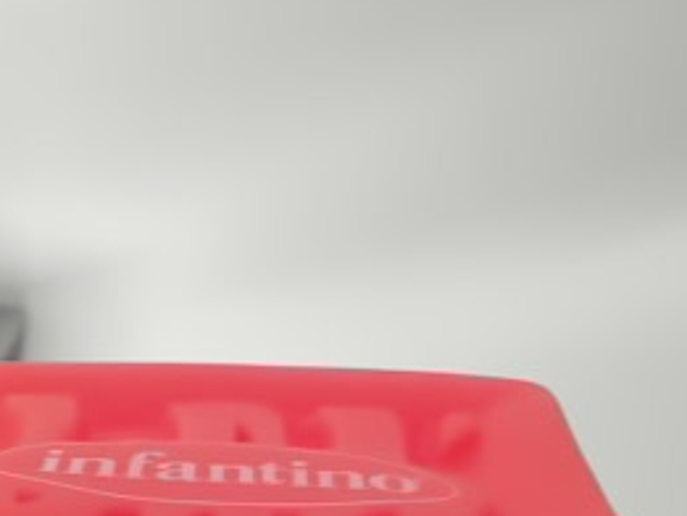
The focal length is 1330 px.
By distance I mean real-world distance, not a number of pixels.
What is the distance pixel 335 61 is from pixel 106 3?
1.89 inches

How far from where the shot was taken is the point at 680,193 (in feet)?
0.947

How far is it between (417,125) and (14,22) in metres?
0.085

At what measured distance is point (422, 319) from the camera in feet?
0.953

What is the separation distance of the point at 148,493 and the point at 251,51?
199mm

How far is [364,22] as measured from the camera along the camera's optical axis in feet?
0.911

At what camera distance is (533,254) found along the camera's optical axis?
0.949ft

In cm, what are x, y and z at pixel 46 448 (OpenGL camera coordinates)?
(-2.1, -1.4, -9.3)

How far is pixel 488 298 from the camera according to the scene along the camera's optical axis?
0.953 ft

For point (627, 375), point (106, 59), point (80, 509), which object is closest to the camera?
point (80, 509)

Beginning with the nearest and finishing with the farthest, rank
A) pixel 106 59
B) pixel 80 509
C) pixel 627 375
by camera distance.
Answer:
1. pixel 80 509
2. pixel 106 59
3. pixel 627 375

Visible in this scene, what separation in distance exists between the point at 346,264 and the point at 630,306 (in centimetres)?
6.2

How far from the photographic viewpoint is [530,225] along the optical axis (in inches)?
11.34

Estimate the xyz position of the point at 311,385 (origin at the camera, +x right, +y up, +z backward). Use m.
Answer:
(-0.002, -0.010, -0.105)

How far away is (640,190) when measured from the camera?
28.8cm

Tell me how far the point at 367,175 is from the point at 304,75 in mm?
24

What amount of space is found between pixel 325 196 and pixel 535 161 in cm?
4.4

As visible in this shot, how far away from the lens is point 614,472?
11.83 inches

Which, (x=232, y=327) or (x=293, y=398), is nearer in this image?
(x=293, y=398)

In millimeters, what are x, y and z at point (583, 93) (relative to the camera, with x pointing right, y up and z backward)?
(49, 33, -283)

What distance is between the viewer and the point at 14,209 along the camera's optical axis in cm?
28.1

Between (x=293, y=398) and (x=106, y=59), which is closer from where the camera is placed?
(x=293, y=398)
